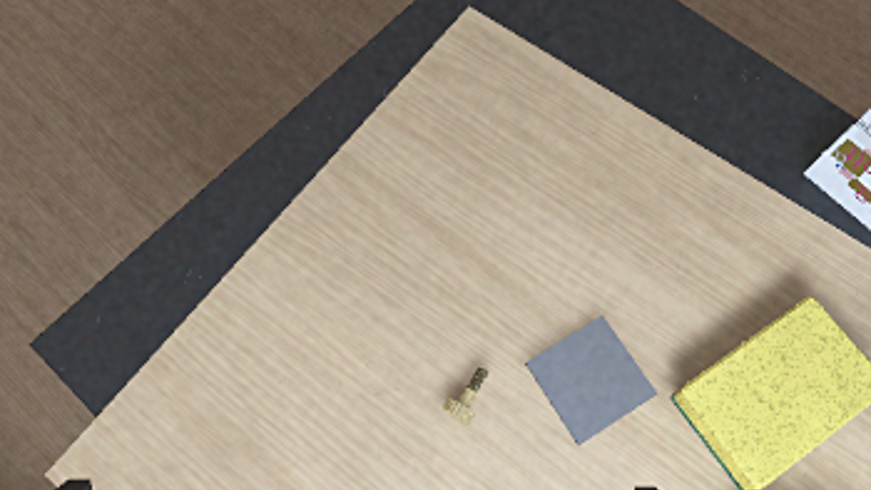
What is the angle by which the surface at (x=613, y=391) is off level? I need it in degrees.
0
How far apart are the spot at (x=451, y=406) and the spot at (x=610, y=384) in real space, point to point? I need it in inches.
4.0
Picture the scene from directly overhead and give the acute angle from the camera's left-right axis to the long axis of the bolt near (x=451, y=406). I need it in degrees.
58
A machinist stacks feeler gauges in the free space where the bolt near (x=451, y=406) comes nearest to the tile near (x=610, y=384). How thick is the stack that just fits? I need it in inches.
1.0
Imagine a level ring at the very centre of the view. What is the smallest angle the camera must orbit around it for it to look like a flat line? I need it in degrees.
69
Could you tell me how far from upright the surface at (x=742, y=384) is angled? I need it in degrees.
90
